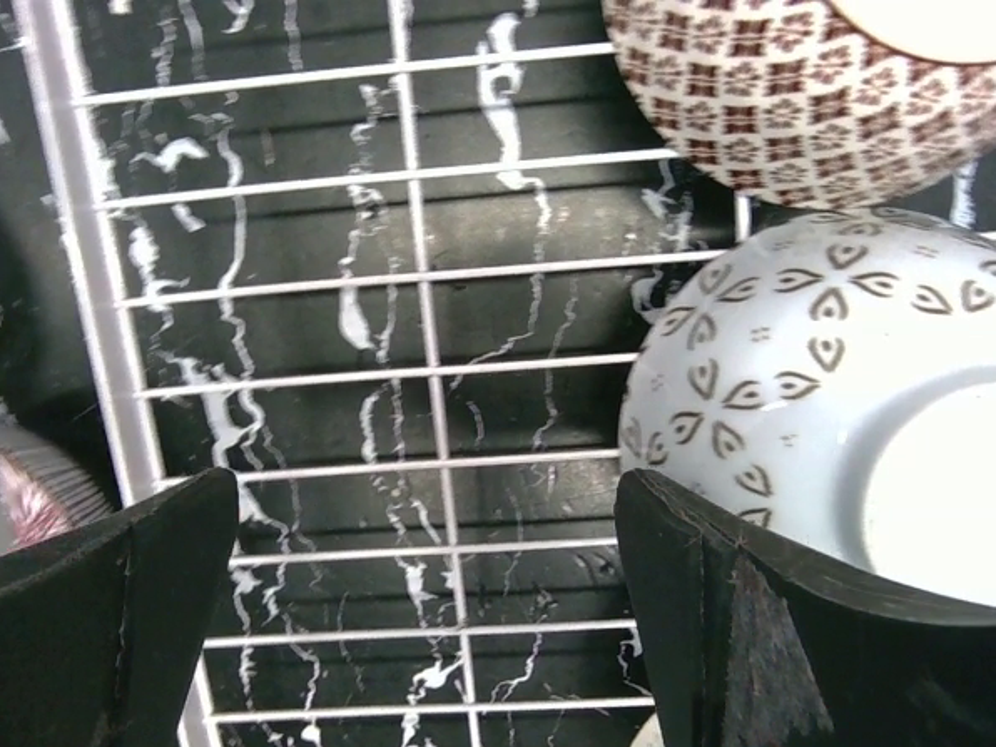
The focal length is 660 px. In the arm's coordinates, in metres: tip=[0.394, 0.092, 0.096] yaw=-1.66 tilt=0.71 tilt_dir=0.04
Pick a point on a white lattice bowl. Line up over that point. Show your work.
White lattice bowl: pixel (813, 385)
Going straight down, the gripper lands at: (457, 415)
Gap right in the picture ≈ 0.078 m
Gap up in the picture ≈ 0.024 m
Picture right, in the arm's axes = (cos(yaw), sin(yaw)) = (cos(-1.66), sin(-1.66)) = (-0.089, -0.996)
Picture up, in the arm's axes = (-sin(yaw), cos(yaw)) = (0.996, -0.089)
Move = gap right * picture right + gap up * picture up = 0.078 * (-0.089, -0.996) + 0.024 * (0.996, -0.089) = (0.017, -0.080) m
Target = tip + move = (0.394, 0.092) + (0.017, -0.080) = (0.411, 0.012) m
Length of the move = sqrt(0.017^2 + (-0.080)^2) = 0.082 m
Lined up before moving (within 0.02 m)? 0.082 >= 0.02, so no
